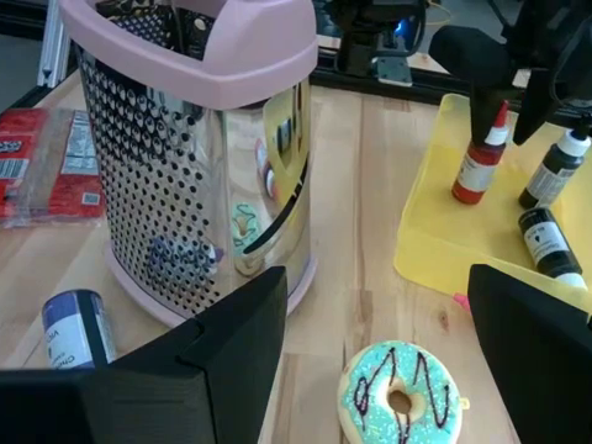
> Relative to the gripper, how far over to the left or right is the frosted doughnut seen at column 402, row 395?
0.026 meters right.
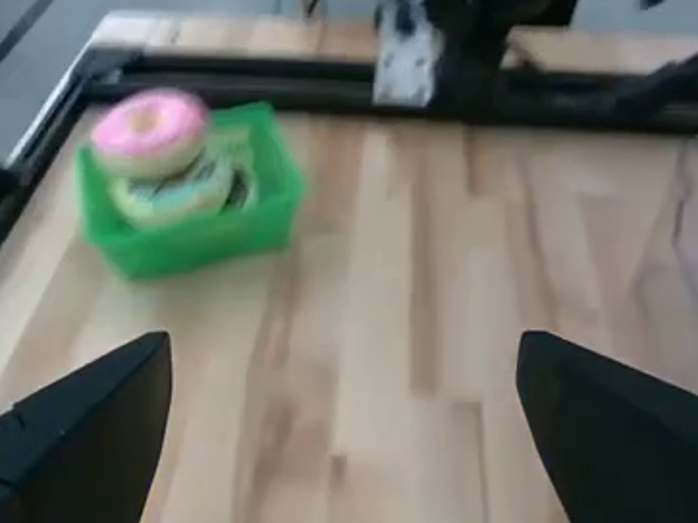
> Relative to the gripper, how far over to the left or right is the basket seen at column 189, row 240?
0.082 meters left.
